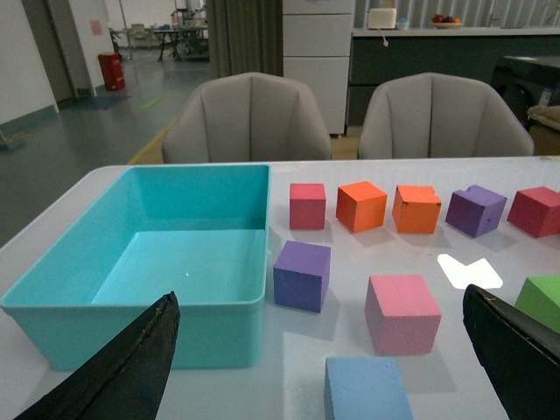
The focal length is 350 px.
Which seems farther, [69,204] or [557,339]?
[69,204]

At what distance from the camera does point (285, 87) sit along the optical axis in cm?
102.1

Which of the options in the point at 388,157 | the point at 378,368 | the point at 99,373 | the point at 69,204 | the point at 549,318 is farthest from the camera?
the point at 388,157

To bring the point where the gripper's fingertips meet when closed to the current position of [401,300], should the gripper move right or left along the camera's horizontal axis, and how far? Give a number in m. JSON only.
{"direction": "right", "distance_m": 0.117}

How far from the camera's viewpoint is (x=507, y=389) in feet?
0.274

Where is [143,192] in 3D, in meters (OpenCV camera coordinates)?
(-0.233, -0.040, 0.598)

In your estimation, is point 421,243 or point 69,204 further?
point 69,204

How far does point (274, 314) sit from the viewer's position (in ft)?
1.412

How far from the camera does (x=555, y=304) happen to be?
35.0 centimetres

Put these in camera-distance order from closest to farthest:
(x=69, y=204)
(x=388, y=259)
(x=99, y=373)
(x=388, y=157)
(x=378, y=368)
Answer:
(x=99, y=373) → (x=378, y=368) → (x=388, y=259) → (x=69, y=204) → (x=388, y=157)

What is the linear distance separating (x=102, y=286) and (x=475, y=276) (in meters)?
0.515

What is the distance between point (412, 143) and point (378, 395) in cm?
91.1

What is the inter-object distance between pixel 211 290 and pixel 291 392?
0.583 ft

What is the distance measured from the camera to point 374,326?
0.378 metres

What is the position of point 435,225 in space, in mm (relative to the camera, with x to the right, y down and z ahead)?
(251, 16, 562)

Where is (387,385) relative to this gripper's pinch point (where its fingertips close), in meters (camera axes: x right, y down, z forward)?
(0.077, 0.115, 0.177)

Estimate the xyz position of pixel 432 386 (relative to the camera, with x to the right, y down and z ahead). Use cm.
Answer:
(15.1, 16.9, 34.2)

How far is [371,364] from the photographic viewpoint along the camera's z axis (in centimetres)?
29.5

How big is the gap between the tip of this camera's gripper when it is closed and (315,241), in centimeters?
46.9

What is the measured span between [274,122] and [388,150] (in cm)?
34.7

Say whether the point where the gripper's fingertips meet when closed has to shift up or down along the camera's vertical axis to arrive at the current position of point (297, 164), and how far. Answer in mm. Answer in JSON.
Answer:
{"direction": "up", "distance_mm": 147}

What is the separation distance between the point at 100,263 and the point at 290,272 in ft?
0.873

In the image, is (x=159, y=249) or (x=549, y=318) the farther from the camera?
(x=159, y=249)

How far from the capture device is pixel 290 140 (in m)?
1.017

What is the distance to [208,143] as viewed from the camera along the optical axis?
1.057 m

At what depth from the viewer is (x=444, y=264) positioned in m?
0.508

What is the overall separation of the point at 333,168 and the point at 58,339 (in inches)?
25.65
